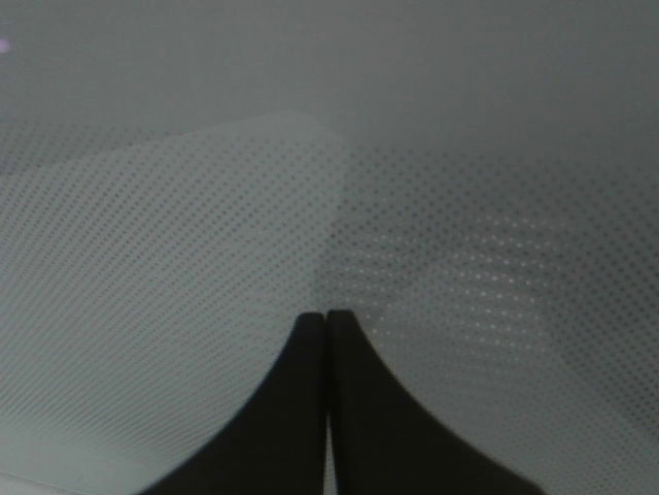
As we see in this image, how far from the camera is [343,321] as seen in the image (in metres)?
0.111

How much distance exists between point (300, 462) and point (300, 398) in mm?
18

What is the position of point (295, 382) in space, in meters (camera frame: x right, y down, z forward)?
(-0.006, 0.027, 0.087)

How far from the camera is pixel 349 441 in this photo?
0.229 feet

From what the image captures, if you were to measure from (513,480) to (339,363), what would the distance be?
4.0 cm

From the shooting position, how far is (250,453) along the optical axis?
2.65 inches

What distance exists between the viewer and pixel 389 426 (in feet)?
0.239

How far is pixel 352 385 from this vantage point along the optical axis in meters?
0.085

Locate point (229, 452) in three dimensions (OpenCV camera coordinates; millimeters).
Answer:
(-13, 30, 68)

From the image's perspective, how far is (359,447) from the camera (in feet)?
0.222

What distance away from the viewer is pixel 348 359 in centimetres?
9.4

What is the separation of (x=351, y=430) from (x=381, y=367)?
0.066ft

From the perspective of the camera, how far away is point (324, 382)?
9.3cm

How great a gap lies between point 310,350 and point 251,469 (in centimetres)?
3.5

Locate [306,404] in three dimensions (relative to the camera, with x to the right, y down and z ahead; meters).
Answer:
(-0.003, 0.028, 0.080)

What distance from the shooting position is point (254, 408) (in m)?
0.080
